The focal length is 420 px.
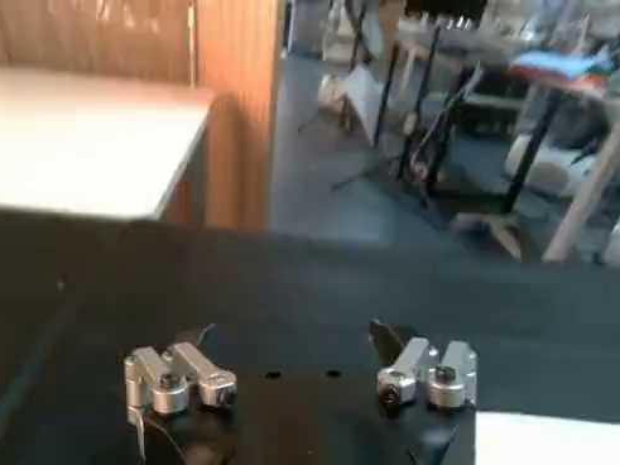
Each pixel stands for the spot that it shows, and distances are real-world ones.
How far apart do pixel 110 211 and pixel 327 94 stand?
3.477m

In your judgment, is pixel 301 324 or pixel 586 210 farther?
pixel 586 210

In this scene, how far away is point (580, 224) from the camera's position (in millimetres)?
1737

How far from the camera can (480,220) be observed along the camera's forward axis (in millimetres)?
2290

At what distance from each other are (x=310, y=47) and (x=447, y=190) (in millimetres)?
4114

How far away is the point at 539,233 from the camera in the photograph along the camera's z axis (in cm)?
227.9

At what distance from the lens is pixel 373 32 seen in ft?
11.498

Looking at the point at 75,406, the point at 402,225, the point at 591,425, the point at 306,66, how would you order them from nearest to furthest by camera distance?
the point at 75,406, the point at 591,425, the point at 402,225, the point at 306,66

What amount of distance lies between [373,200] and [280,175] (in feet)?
1.901

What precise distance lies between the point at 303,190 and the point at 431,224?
0.721m

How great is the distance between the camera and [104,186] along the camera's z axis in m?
0.490

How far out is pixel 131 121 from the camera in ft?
2.263

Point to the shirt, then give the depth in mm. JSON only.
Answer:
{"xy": [562, 444], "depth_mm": 292}

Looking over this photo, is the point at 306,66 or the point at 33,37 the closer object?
the point at 33,37

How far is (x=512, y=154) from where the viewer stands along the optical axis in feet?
9.475

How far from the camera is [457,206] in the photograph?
7.860 ft

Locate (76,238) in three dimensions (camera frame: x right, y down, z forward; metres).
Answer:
(-0.233, 0.006, 0.396)

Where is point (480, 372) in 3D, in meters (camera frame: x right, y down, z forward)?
(0.131, 0.108, 0.334)
